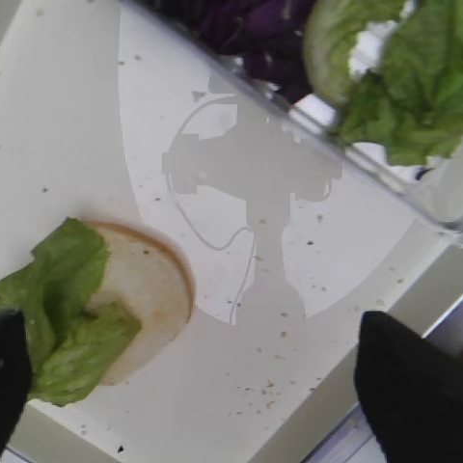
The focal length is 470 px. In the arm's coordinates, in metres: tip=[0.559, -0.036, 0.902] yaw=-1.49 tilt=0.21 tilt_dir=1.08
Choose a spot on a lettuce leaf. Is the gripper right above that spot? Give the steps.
Lettuce leaf: at (432, 91)
Spot straight below the gripper: (234, 218)
Gap right in the picture ~ 0.079 m
Gap up in the picture ~ 0.062 m
Picture right, in the arm's axes = (cos(yaw), sin(yaw)) = (cos(-1.49), sin(-1.49)) = (0.081, -0.997)
Picture up, in the arm's axes = (-sin(yaw), cos(yaw)) = (0.997, 0.081)
Move = gap right * picture right + gap up * picture up = 0.079 * (0.081, -0.997) + 0.062 * (0.997, 0.081) = (0.068, -0.074) m
Goal = tip + move = (0.559, -0.036) + (0.068, -0.074) = (0.627, -0.110) m
Length of the move = sqrt(0.068**2 + (-0.074)**2) = 0.100 m
Lined up (within 0.02 m)? 0.100 >= 0.02, so no
